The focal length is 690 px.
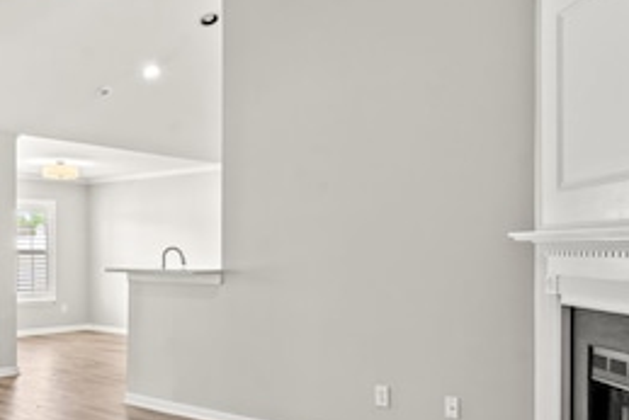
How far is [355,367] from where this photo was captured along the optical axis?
4.18m

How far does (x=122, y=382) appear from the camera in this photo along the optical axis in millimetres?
6345

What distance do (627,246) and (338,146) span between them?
6.33 feet

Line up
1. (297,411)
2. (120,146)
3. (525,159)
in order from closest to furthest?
1. (525,159)
2. (297,411)
3. (120,146)

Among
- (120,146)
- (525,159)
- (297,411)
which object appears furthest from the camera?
(120,146)

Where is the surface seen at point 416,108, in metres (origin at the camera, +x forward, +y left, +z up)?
(4.05, -0.55, 0.57)

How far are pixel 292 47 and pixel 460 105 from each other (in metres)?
1.27

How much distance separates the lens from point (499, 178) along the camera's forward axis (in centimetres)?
378

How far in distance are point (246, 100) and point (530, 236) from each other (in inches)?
90.6

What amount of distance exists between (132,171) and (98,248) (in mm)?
1707

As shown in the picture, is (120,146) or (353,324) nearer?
(353,324)

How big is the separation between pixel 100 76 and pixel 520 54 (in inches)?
173

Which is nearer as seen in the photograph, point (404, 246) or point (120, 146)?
point (404, 246)

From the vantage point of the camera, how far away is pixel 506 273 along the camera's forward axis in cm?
372

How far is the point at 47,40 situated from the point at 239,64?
2.02m

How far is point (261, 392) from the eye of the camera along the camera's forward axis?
15.0 feet

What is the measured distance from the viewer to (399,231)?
4060 mm

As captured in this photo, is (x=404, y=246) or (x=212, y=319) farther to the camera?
(x=212, y=319)

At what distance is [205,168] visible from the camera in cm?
998

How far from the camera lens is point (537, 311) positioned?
3.52m

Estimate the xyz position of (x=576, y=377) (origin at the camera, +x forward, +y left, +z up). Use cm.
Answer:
(325, -117, -77)

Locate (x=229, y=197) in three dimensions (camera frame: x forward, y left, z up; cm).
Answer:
(484, 62, 8)

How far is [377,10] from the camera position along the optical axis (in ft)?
13.8
